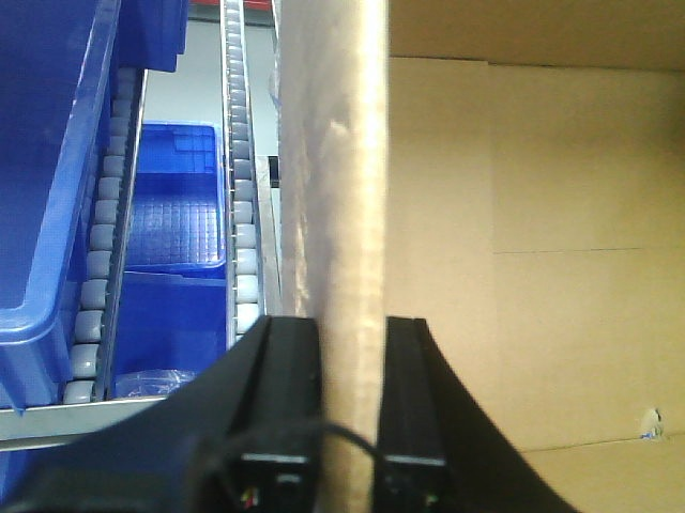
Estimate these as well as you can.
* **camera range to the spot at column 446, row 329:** 13.1 in
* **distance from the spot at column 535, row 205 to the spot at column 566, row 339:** 3.5 in
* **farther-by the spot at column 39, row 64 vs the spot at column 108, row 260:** 3.4 in
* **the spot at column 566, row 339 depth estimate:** 13.7 in
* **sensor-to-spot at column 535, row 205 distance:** 14.1 in
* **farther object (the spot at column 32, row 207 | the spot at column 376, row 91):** the spot at column 32, row 207
